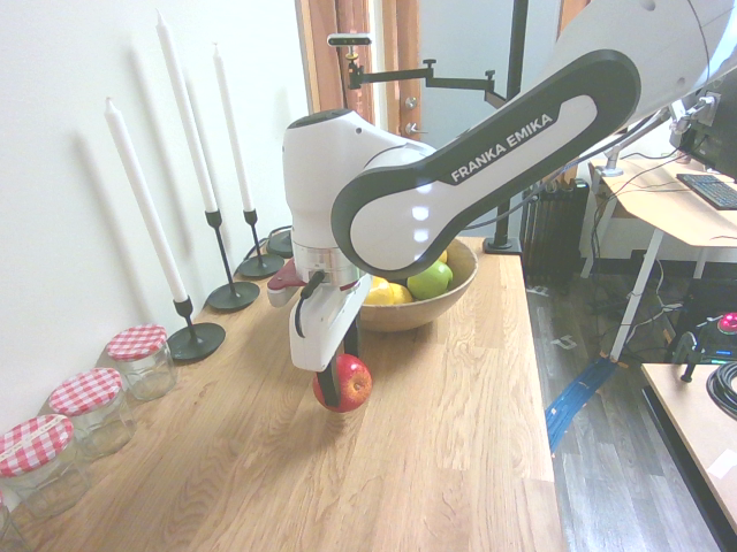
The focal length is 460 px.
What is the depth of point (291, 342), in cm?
47.9
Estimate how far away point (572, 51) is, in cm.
33.6
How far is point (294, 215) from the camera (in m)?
0.485
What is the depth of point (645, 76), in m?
0.332
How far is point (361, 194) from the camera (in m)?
0.367
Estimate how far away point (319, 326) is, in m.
0.468
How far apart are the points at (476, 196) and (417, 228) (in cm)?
5.2
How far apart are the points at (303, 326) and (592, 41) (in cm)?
34.4
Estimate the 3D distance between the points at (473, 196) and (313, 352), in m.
0.233
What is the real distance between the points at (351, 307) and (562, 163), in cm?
30.4
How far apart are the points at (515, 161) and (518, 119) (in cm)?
3.0
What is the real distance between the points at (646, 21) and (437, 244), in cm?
21.7
